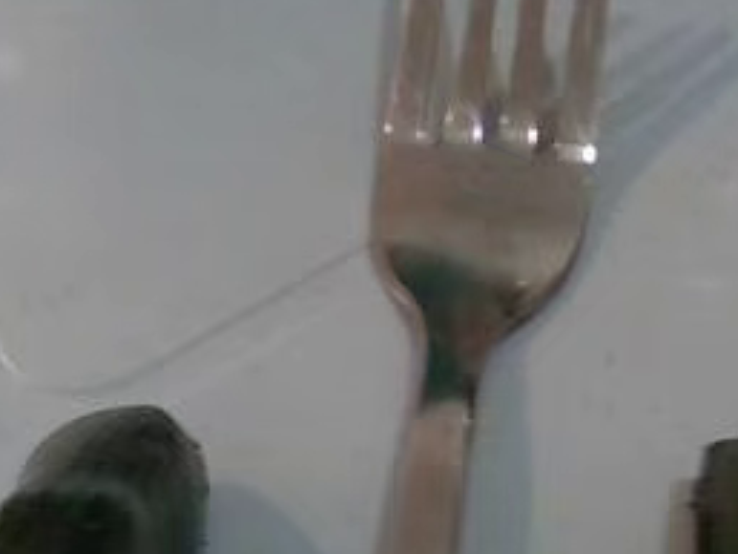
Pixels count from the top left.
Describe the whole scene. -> A shiny metal fork lies on a plain pale surface, with its tines pointing toward the top of the photo and a shadow to its right. A thin, curved line runs from the left edge to the fork. Dark gripper fingertips show at the bottom left and bottom right.
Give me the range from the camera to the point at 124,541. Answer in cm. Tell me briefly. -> The point at 124,541 lies at roughly 7.4 centimeters from the camera.
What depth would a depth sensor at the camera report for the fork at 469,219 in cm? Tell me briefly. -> The distance between the lens and the fork at 469,219 is 12.6 centimeters.
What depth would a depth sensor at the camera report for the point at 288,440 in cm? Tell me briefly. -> The depth of the point at 288,440 is 11.1 centimeters.
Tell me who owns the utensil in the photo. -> Can't tell from the photo.
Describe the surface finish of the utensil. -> Smooth, shiny and reflective.
